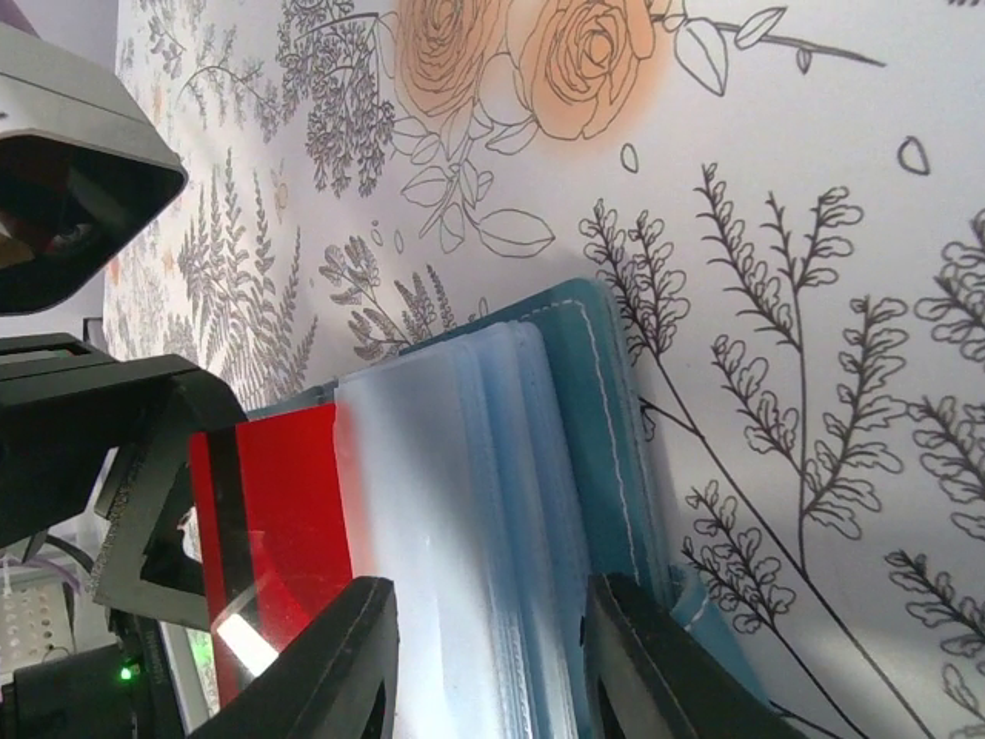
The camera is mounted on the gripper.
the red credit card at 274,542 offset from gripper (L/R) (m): left by 0.048
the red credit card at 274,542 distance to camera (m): 0.139
